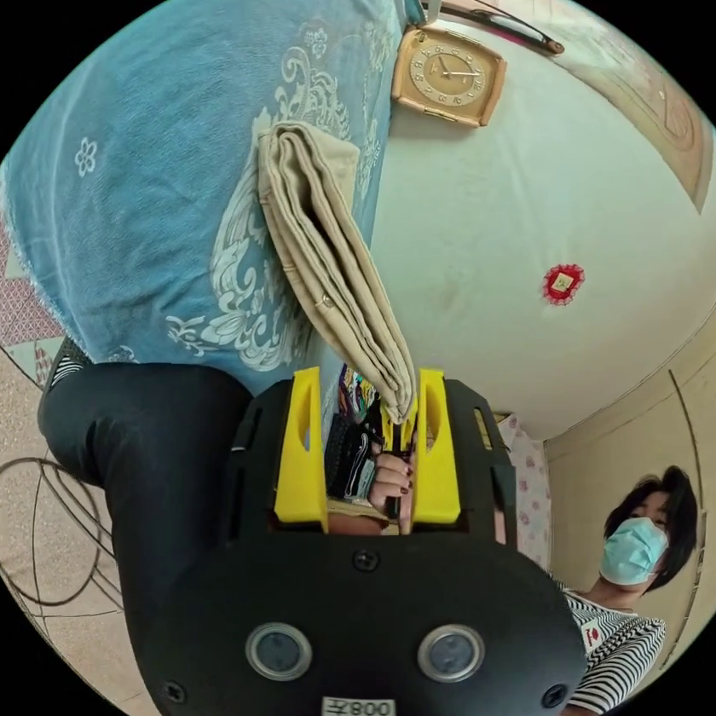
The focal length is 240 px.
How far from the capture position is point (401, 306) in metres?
2.448

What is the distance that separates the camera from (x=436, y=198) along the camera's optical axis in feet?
5.108

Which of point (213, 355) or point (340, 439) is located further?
point (340, 439)

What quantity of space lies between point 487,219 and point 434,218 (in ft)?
1.435

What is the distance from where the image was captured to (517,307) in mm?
2108

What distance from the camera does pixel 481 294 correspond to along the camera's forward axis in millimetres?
2123

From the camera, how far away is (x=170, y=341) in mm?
308

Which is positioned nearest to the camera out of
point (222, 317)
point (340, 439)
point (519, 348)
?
point (222, 317)

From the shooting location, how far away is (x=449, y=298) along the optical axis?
7.389 feet

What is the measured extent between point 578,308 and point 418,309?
180.5cm

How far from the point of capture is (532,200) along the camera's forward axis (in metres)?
1.333

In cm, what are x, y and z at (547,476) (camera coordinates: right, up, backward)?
(347.0, -209.6, -315.5)

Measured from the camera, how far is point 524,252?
5.505 ft

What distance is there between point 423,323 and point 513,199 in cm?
153.8

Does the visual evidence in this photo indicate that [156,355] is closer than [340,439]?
Yes

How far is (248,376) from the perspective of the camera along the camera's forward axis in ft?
1.340

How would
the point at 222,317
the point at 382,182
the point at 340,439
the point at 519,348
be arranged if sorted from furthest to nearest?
1. the point at 519,348
2. the point at 340,439
3. the point at 382,182
4. the point at 222,317

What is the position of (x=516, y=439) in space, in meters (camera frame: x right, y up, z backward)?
(2.703, -1.342, -3.377)

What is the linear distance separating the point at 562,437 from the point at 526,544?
7.162 ft

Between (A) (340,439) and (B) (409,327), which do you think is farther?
(B) (409,327)

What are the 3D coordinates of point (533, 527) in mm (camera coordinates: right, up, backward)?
(2676, -2520, -2431)

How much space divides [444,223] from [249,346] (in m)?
1.912

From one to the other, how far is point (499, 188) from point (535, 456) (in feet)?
13.687
